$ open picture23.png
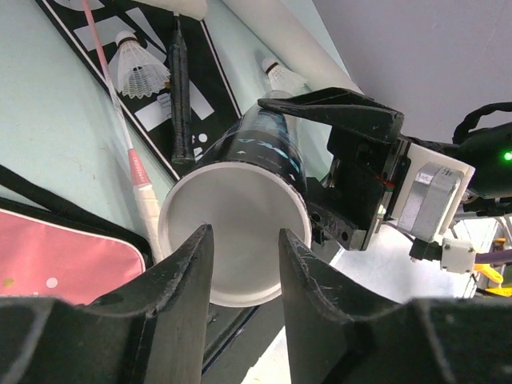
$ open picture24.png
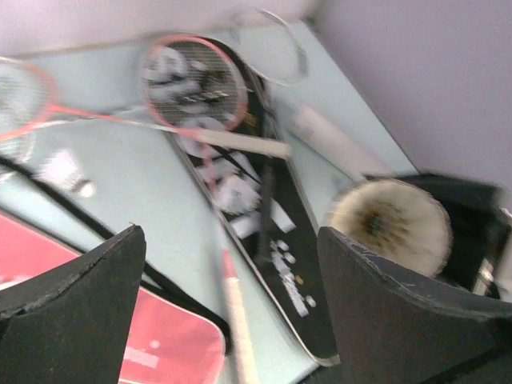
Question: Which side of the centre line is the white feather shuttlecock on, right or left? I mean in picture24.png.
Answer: right

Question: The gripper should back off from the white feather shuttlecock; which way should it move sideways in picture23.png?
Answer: right

